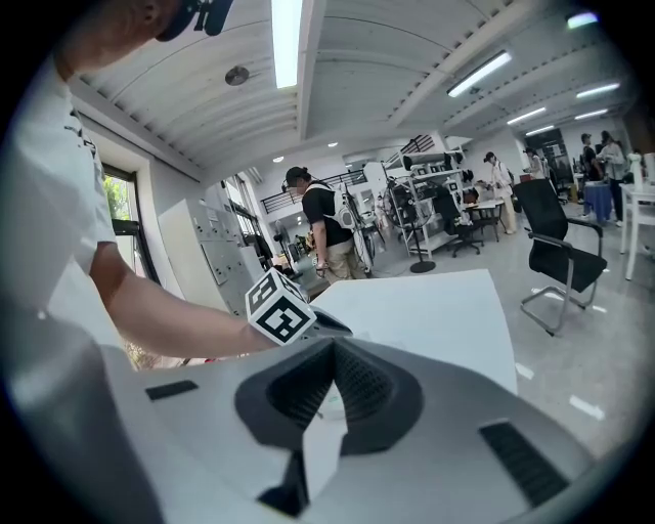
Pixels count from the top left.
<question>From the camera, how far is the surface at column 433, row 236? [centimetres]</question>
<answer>around 298.4 centimetres</answer>
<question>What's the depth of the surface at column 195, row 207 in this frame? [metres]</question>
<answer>around 1.236 metres</answer>
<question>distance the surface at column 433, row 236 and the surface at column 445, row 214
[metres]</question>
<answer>around 0.779 metres</answer>
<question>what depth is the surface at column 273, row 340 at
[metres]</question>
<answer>around 0.184 metres</answer>
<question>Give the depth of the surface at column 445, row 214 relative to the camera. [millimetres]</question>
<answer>around 2294 millimetres</answer>
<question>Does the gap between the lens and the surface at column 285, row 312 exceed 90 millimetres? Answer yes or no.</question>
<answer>yes</answer>
